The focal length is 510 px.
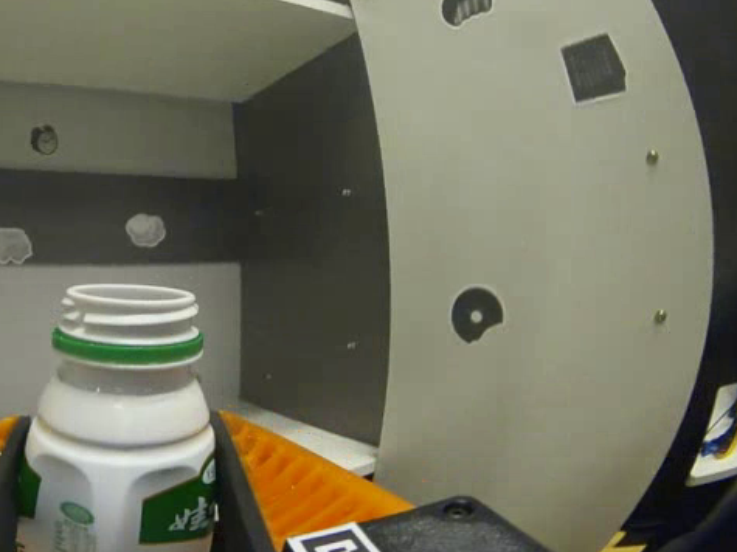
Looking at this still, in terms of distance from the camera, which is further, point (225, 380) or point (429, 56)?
point (225, 380)

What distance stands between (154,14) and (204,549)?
438 mm

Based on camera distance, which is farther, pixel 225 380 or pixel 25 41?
pixel 225 380

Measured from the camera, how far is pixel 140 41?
0.388 meters

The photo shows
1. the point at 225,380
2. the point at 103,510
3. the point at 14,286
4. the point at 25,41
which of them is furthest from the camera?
the point at 225,380

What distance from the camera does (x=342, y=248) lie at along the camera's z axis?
0.497m

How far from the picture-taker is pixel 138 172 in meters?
0.534

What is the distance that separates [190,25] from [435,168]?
0.264 meters

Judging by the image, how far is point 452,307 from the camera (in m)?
0.395

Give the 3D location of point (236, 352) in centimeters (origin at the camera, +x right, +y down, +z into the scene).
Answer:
(-17.1, 11.9, 65.5)

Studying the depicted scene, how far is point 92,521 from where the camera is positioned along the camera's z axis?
0.331 ft

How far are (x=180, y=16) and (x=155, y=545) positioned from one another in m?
0.439

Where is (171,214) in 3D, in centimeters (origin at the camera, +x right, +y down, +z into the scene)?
(-24.0, -8.4, 56.6)

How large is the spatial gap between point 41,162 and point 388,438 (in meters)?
0.498

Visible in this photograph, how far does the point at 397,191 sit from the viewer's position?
1.396 ft

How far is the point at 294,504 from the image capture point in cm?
11.1

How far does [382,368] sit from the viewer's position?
459 millimetres

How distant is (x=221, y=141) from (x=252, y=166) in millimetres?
63

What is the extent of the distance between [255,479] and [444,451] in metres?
0.311

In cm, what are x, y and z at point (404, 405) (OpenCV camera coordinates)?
(4.1, 12.7, 43.3)

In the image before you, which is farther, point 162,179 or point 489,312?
point 162,179

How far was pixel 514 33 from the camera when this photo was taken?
0.319 meters

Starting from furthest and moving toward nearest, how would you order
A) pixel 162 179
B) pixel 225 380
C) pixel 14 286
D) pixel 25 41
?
pixel 225 380 → pixel 162 179 → pixel 14 286 → pixel 25 41
